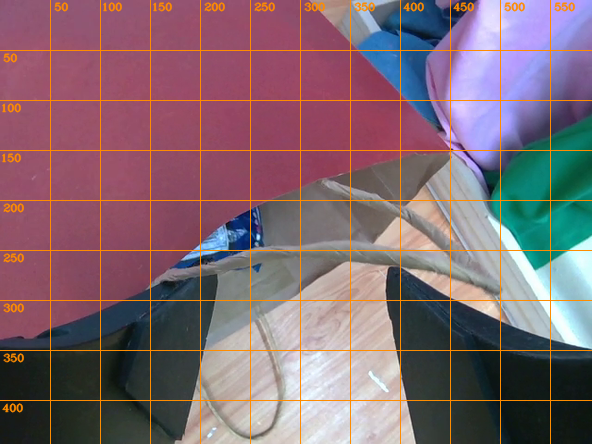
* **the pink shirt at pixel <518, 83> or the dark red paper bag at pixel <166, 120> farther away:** The pink shirt
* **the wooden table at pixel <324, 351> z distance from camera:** 33.6 cm
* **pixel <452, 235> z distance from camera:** 41.4 cm
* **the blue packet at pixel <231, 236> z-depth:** 28.8 cm
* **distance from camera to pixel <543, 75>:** 32.6 cm
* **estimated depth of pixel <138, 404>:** 8.1 cm
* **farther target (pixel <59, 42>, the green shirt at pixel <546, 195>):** The green shirt at pixel <546, 195>
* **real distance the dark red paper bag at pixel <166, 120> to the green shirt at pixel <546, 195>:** 32.5 cm
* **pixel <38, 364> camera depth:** 5.1 cm
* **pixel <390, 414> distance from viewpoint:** 33.8 cm
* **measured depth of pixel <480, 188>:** 37.4 cm
